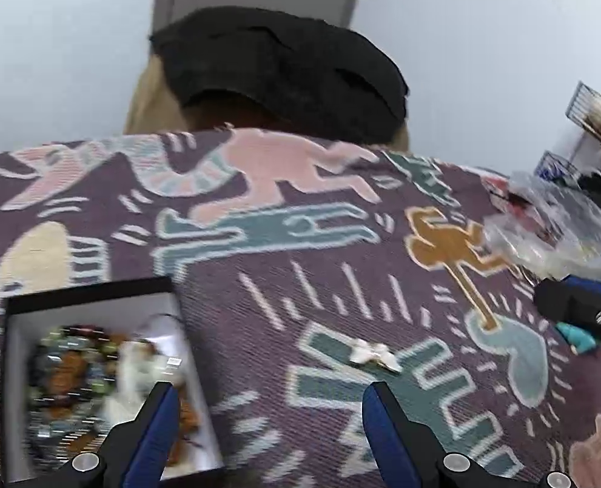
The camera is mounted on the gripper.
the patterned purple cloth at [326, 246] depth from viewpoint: 35.5 cm
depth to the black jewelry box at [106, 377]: 17.0 cm
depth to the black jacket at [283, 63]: 60.8 cm
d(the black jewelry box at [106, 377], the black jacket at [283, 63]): 59.1 cm
